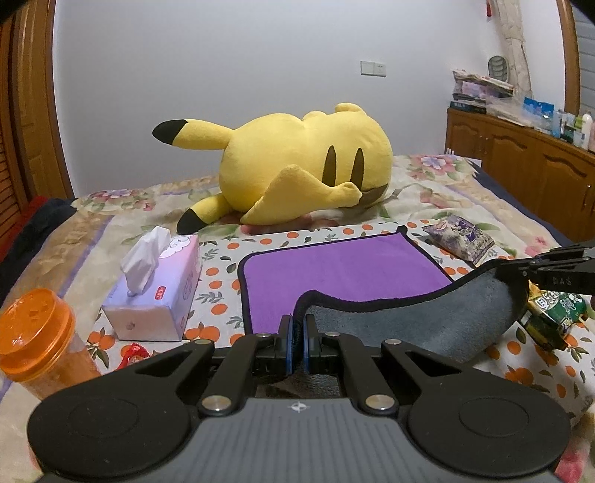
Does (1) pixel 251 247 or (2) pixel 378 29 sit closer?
(1) pixel 251 247

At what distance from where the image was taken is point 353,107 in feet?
1.95

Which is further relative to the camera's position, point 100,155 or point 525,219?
point 100,155

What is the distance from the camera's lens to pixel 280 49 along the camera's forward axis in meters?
1.22

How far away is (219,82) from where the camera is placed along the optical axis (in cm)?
126.4

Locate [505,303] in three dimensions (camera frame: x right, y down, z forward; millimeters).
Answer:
(206, 47, 219)

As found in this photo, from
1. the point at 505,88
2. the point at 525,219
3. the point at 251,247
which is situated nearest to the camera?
the point at 251,247

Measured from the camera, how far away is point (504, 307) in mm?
219

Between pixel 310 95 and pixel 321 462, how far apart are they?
167.9 centimetres

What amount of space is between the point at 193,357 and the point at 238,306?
26.2cm

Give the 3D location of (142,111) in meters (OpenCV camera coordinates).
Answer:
(-0.902, -0.840, 1.237)

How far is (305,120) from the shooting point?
576 millimetres

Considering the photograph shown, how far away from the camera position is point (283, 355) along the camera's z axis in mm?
97

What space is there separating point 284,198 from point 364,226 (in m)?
0.16

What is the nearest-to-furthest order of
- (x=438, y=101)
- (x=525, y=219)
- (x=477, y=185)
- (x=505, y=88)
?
(x=525, y=219), (x=477, y=185), (x=505, y=88), (x=438, y=101)

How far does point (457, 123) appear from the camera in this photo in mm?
1493

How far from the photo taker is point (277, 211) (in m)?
0.51

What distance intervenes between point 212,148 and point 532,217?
2.926 feet

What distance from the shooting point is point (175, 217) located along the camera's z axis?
0.62 metres

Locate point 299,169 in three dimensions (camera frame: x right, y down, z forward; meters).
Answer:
(-0.001, -0.147, 0.451)

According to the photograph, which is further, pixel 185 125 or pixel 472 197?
pixel 472 197

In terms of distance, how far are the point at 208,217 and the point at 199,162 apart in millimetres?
1101

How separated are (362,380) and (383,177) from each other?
568 millimetres
